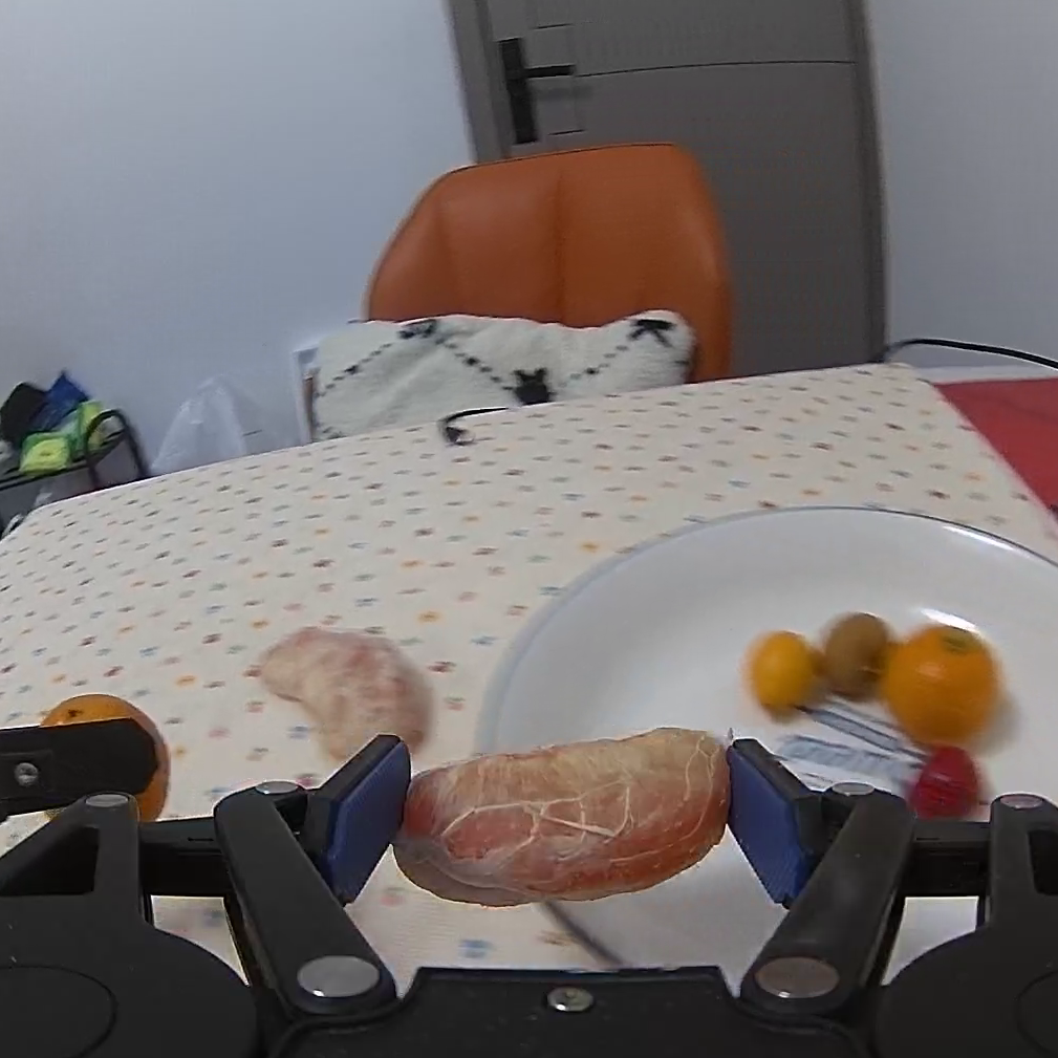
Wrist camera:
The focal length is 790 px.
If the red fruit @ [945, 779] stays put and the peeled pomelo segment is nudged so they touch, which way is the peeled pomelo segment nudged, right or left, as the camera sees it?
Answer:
right
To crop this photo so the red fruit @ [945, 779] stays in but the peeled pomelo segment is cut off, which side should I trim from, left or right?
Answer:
left
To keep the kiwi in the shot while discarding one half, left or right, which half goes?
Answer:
left
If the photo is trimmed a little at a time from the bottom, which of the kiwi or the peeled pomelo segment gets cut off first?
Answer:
the peeled pomelo segment
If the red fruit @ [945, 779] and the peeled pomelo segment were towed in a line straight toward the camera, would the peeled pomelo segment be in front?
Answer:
yes
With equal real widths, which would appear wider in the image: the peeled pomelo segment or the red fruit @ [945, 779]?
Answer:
the peeled pomelo segment
